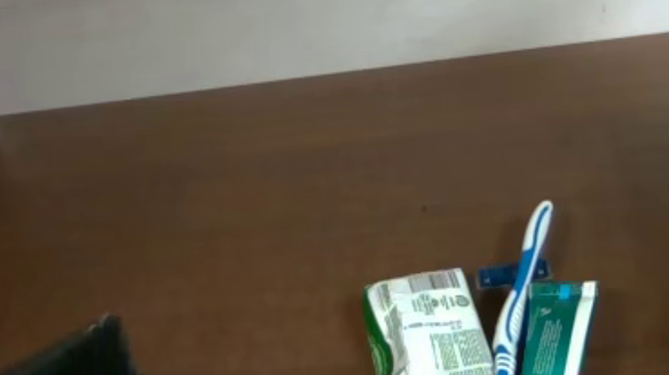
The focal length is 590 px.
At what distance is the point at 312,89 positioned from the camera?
2.005 feet

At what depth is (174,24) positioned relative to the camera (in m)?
0.631

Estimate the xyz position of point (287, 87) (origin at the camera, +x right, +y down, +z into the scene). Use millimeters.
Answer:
(-48, -106, 629)

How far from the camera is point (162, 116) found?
0.632 meters

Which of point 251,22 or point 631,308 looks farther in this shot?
point 251,22

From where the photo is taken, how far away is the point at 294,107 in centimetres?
58.7

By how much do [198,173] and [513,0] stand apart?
34.1 cm

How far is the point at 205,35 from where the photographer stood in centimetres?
63.3

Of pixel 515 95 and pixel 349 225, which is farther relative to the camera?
pixel 515 95

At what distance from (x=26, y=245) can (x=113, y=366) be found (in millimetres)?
433

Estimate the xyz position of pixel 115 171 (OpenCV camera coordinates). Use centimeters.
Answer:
(-19.1, -1.6, 55.4)

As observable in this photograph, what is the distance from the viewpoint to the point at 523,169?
0.417m

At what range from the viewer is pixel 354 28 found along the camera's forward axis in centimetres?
60.2

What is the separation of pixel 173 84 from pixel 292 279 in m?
0.370

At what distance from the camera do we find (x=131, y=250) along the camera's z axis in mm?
447

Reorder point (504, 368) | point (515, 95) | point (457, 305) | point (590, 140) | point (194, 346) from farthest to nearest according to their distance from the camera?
1. point (515, 95)
2. point (590, 140)
3. point (194, 346)
4. point (457, 305)
5. point (504, 368)

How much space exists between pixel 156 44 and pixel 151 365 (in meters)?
0.397

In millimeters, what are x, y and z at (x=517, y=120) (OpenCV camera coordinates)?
(153, -56, 473)

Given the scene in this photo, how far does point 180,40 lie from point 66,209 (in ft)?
0.715

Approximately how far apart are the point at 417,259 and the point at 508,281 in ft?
0.204

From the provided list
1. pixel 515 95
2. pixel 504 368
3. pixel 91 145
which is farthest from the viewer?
pixel 91 145

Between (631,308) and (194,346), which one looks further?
(194,346)

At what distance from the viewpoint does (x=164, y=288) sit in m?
0.404
